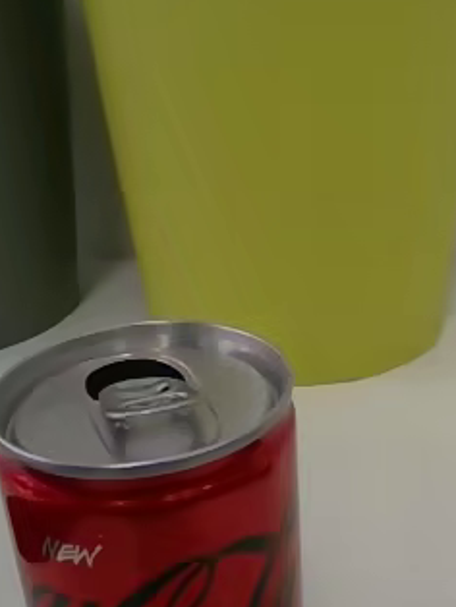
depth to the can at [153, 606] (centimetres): 11.6
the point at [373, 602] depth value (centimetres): 21.6
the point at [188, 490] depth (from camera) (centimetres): 11.0
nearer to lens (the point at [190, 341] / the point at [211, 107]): point at [190, 341]
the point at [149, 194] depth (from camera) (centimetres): 33.5
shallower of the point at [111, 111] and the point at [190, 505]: point at [190, 505]
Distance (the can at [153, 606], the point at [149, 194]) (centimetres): 24.0
